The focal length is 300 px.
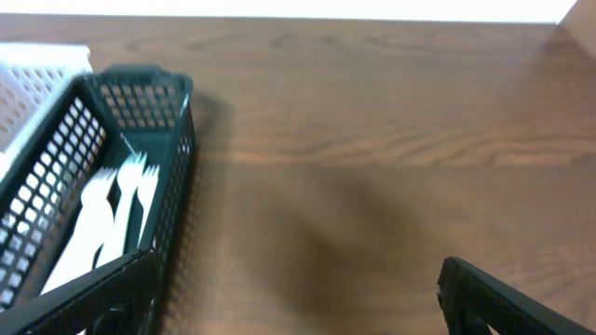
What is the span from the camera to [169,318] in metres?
0.259

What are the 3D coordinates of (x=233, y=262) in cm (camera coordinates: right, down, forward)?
(-6.0, 9.3, 29.0)

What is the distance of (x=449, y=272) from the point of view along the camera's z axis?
0.296 feet

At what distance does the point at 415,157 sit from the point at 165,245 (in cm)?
29.8

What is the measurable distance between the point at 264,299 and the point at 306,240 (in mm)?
69

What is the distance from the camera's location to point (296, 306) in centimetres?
26.9

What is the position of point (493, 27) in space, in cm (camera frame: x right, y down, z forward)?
(38.0, -26.7, 57.4)

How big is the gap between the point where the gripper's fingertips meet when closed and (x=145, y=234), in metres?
0.163

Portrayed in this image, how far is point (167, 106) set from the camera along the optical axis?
13.63 inches

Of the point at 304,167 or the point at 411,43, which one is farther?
the point at 411,43

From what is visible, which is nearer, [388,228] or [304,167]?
[388,228]

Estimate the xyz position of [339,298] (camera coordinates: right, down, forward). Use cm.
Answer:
(4.0, 12.0, 27.4)

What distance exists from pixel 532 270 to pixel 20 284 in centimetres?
45.9

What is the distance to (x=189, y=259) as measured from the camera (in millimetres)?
291

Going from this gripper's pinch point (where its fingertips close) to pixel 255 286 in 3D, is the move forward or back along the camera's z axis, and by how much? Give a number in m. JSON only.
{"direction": "forward", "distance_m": 0.183}

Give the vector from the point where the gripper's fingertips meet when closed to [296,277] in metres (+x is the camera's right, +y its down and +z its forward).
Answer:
(0.001, 0.070, 0.189)

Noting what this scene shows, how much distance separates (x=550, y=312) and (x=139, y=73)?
0.356 m

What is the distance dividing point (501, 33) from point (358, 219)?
502 millimetres

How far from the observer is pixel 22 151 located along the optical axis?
250 mm

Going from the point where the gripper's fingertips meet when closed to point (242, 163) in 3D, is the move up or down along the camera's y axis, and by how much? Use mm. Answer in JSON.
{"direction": "up", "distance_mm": 38}

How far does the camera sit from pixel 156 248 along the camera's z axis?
0.244 meters

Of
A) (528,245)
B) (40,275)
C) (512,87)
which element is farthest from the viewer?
(512,87)

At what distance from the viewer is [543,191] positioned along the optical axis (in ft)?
1.152

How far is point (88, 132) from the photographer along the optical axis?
0.324 m

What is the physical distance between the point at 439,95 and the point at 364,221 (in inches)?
9.90

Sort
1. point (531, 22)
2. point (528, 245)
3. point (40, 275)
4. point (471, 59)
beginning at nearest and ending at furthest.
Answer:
point (40, 275), point (528, 245), point (471, 59), point (531, 22)
